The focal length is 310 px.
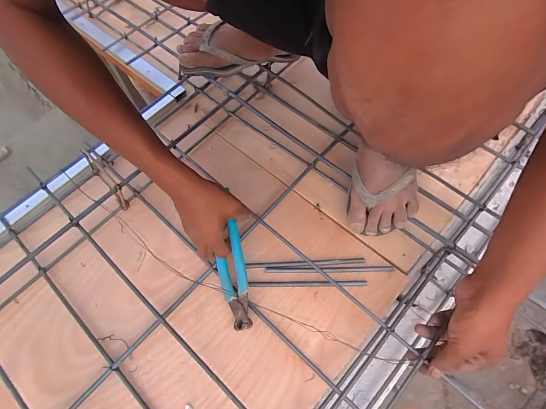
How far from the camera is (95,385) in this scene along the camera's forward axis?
16.90 inches

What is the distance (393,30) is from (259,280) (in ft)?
1.374

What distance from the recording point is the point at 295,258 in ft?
1.687

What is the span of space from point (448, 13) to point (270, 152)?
0.504 m

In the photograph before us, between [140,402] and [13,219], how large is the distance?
1.321 ft

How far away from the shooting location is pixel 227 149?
0.628m

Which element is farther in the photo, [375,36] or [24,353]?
[24,353]

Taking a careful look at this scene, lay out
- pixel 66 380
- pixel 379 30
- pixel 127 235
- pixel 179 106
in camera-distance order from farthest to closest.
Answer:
pixel 179 106 > pixel 127 235 > pixel 66 380 > pixel 379 30

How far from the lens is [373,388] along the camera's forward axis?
478mm

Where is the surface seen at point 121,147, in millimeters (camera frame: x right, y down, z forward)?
(-180, -67, 366)

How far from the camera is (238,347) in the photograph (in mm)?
455

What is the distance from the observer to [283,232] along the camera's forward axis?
52.7 cm

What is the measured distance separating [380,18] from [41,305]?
61.5cm

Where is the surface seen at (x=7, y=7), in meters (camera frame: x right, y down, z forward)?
(-0.245, -0.181, 0.287)

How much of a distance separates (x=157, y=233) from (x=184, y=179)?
186 millimetres

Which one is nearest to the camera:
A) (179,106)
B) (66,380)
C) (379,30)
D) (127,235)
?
(379,30)

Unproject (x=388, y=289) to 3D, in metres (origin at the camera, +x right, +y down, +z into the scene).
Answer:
(0.177, 0.133, 0.481)

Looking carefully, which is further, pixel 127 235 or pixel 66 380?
pixel 127 235

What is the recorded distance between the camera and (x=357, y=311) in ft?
1.547

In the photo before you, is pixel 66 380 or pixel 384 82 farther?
pixel 66 380

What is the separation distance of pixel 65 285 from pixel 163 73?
50.0 cm

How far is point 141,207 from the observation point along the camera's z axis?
56.4 centimetres

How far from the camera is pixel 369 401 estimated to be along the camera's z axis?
1.533 feet
